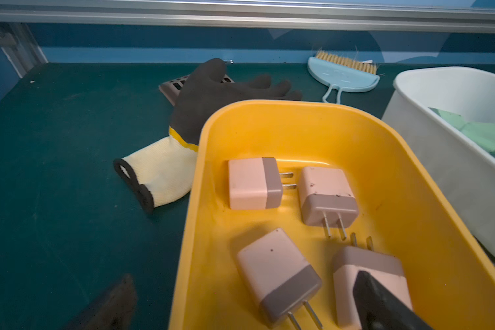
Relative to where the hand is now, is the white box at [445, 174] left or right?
right
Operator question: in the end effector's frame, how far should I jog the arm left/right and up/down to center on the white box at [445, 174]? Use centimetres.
18.0 cm right; 2.2 cm down
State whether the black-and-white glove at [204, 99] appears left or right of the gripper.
left
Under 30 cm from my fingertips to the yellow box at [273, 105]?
yes
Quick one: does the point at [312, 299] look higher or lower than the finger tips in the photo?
lower
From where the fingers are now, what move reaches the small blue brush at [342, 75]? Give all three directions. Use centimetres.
16.1 cm right; 2.1 cm up; 31.0 cm forward
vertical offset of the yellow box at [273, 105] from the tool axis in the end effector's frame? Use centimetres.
2.9 cm up
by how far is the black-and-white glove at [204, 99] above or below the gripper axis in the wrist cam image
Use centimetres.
1.9 cm up
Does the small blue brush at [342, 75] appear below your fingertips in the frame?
no
